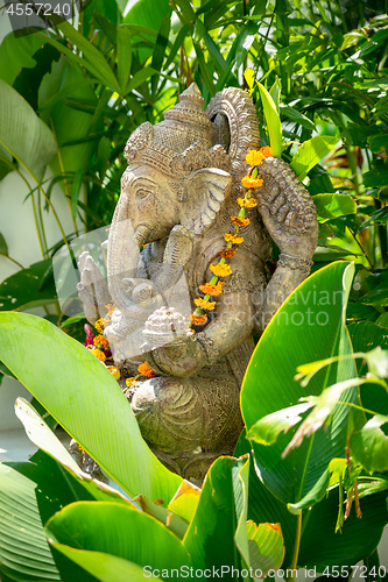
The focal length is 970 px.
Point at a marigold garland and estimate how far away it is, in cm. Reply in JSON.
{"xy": [230, 239], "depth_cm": 207.7}
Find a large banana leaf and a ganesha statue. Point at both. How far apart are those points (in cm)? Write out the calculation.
Large banana leaf: at (281, 390), depth ≈ 171.9 cm
Ganesha statue: at (183, 262), depth ≈ 206.7 cm
Gap across the image ≈ 29.8 cm
Depth gap = 206.7 - 171.9 = 34.8 cm
Straight-line distance = √(gap across the image² + depth gap²) = √(29.8² + 34.8²) = 45.8 cm
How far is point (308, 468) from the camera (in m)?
1.696
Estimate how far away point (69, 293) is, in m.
2.642
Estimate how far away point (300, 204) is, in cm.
205.2
